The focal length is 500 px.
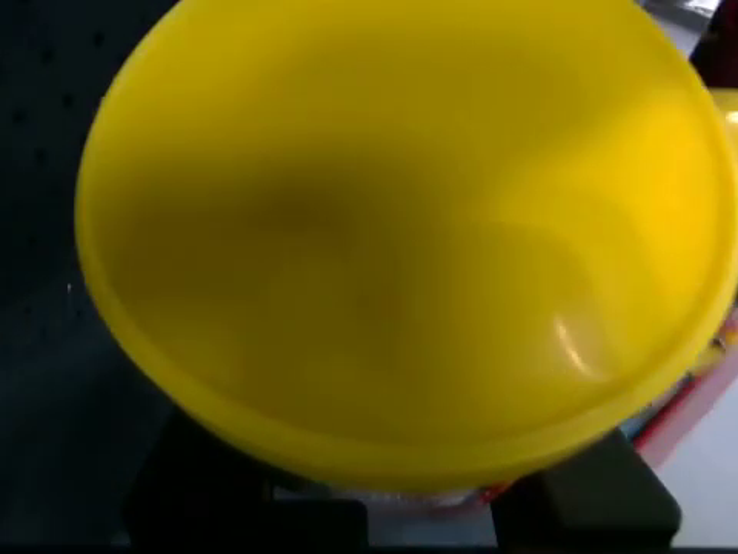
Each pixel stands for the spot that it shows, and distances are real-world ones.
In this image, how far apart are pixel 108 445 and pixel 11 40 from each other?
22.6cm

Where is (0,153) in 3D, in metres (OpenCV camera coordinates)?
(-0.199, -0.067, 0.255)

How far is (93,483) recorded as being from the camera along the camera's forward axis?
0.894 feet

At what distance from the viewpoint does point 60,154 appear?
0.276 meters

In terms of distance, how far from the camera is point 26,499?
0.865 feet

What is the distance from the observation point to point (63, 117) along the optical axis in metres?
0.268

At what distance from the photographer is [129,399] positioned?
12.12 inches

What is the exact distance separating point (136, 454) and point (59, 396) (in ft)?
0.237

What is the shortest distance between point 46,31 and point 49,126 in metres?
0.049

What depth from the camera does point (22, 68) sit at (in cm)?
24.3

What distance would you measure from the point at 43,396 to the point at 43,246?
0.097m

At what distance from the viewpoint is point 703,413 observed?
1.105ft

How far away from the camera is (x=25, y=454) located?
0.921ft

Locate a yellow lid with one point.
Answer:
(409, 231)

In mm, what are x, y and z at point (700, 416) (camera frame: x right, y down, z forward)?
(214, 90, 336)
